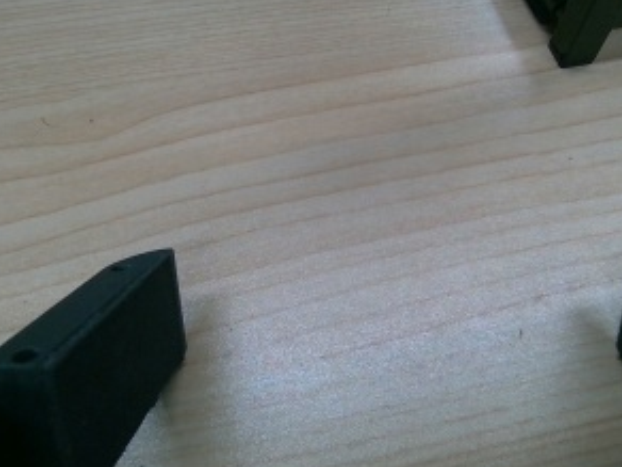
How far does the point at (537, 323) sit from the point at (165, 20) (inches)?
That's roughly 4.4 in.
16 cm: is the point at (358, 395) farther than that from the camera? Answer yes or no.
No.
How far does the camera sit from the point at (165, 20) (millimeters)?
Depth: 119 mm.
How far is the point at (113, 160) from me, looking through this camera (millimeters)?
Depth: 100 mm.
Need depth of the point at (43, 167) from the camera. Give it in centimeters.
It's about 10.1 cm away.
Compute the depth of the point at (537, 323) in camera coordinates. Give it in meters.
The camera is 0.078 m from the point at (537, 323).
